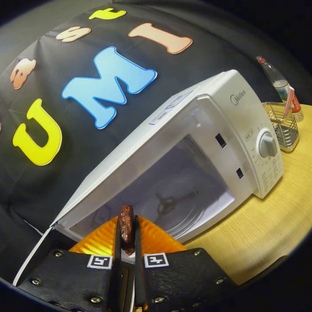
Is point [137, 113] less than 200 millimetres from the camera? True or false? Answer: false
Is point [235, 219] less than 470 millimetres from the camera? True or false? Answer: true
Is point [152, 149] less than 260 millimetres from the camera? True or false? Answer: true
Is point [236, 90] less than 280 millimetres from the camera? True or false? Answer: true
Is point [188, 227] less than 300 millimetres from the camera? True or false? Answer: true
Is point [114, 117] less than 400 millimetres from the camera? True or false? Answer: false
